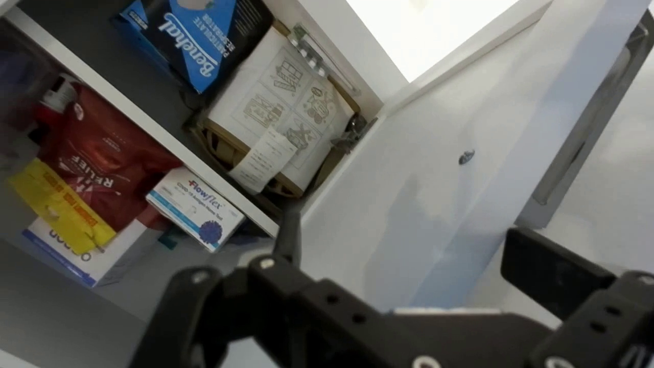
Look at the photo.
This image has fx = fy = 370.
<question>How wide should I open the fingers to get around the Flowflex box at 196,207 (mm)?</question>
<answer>about 65 millimetres</answer>
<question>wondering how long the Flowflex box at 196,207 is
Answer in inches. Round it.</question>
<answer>about 5 inches</answer>
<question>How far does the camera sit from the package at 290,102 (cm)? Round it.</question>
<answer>about 56 centimetres</answer>
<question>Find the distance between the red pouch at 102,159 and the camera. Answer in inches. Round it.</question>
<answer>about 18 inches</answer>
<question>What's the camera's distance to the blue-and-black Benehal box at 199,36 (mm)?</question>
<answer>about 507 millimetres</answer>
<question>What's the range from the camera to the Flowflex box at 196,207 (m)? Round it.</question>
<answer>about 0.50 metres</answer>
